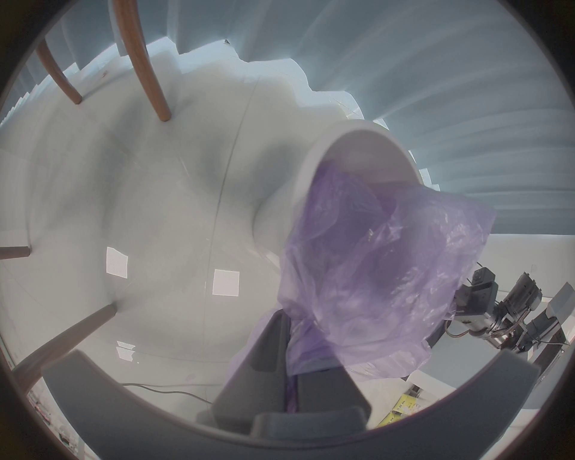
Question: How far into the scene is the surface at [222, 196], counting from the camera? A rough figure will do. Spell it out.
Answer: two hundred ninety-six millimetres

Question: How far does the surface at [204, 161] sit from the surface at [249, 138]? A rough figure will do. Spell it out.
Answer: one hundred twelve millimetres

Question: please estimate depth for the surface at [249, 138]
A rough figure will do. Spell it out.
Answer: three hundred ten millimetres

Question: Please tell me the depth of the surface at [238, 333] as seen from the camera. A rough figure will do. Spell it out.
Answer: three hundred three millimetres

